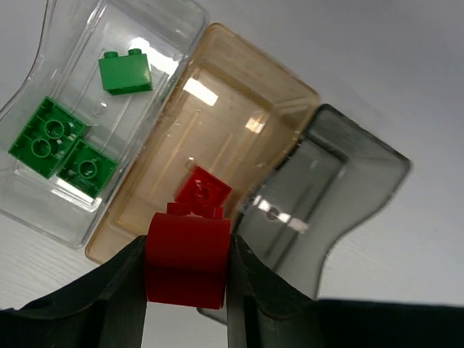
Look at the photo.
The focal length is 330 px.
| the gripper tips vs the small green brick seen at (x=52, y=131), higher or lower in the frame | lower |
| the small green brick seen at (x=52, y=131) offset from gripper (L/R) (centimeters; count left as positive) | +9.5 |
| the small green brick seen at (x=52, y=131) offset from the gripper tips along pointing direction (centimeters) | 10.0 |
